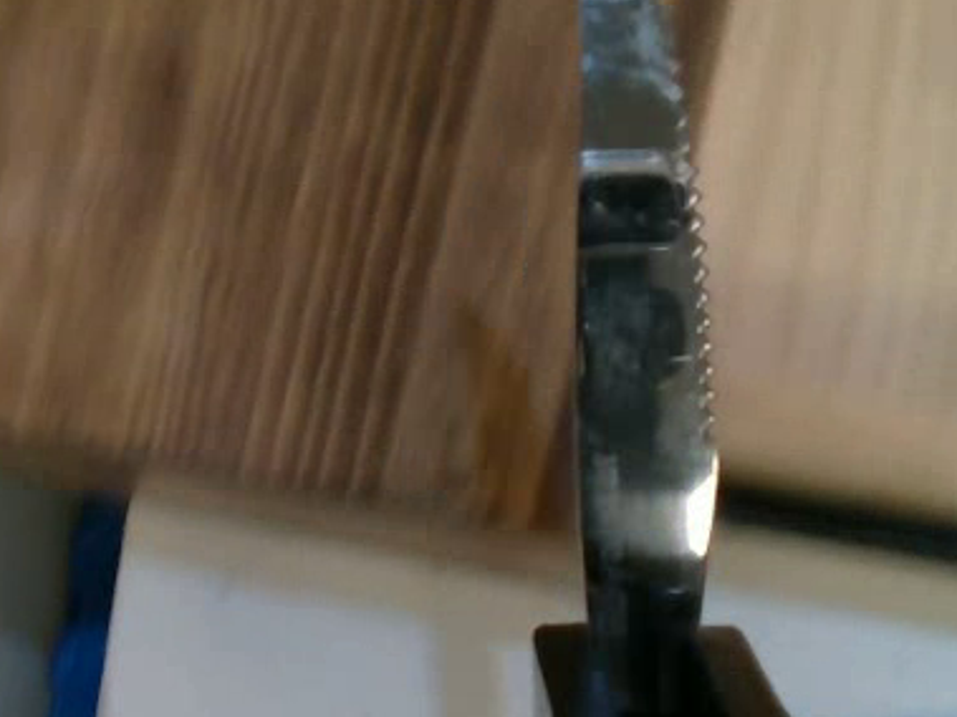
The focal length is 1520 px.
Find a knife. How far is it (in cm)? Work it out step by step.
Position in the image: (650, 463)
Endpoints: (580, 325), (709, 322)
Apparent span = sqrt((709 - 580)^2 + (325 - 322)^2) = 129 px
True span: about 1.4 cm
Depth = focal length * true span / apparent span = 1520 * 1.4 / 129 = 16.5 cm
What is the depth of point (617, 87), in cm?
17.1
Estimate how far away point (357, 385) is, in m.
0.346
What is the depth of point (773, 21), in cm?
43.8
